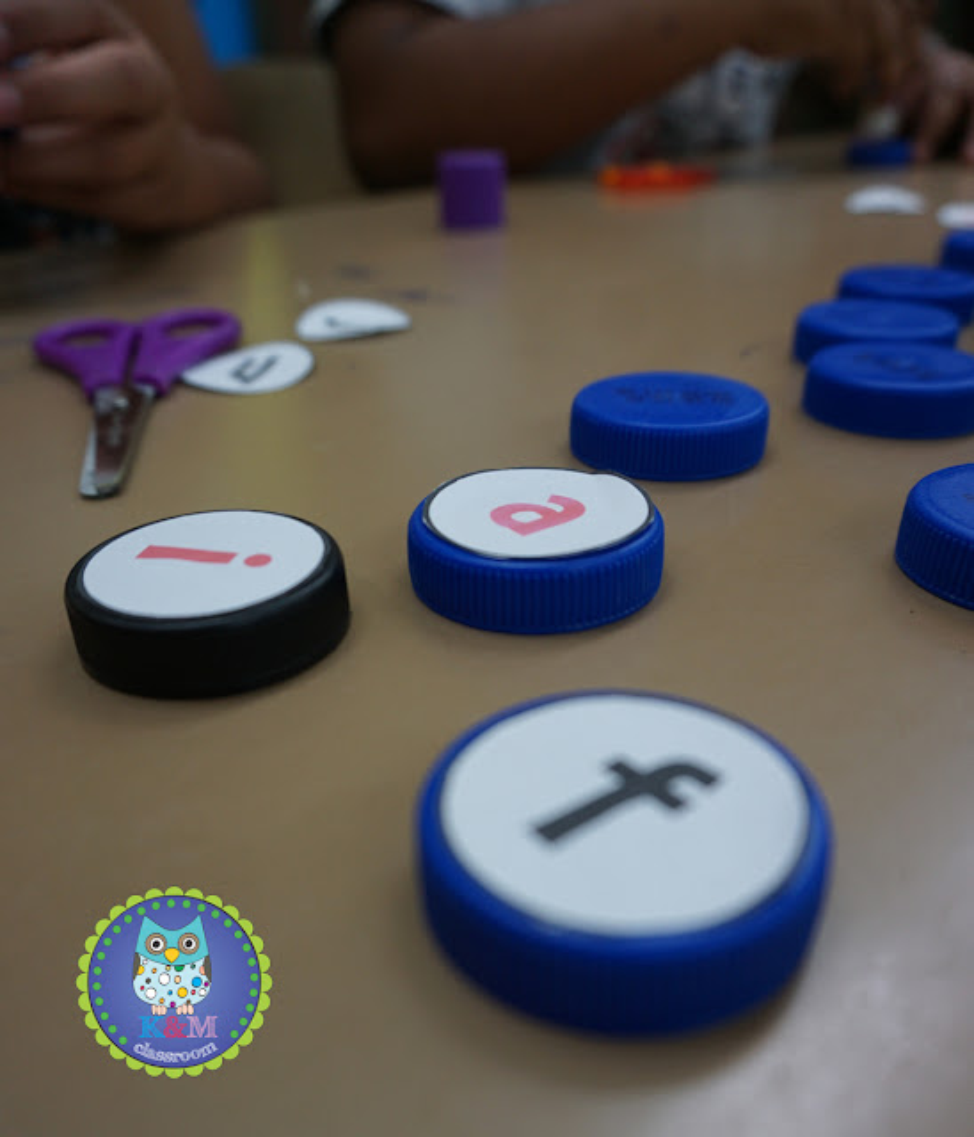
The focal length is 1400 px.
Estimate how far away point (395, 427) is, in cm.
28.7
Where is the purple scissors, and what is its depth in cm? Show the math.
Location: (130, 377)
Edge pixels: (79, 487), (187, 308)
Apparent span = √((187 − 79)² + (487 − 308)²) = 209 px
Physical span ≈ 4.7 cm
Distance from the camera = focal length × physical span ÷ apparent span = 1400 × 4.7 ÷ 209 = 31.5 cm
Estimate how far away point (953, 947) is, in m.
0.171
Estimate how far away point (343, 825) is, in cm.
18.6
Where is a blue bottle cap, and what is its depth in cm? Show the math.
Location: (622, 862)
Edge pixels: (416, 837), (825, 883)
Apparent span = √((825 − 416)² + (883 − 837)²) = 412 px
Physical span ≈ 4.9 cm
Distance from the camera = focal length × physical span ÷ apparent span = 1400 × 4.9 ÷ 412 = 16.7 cm
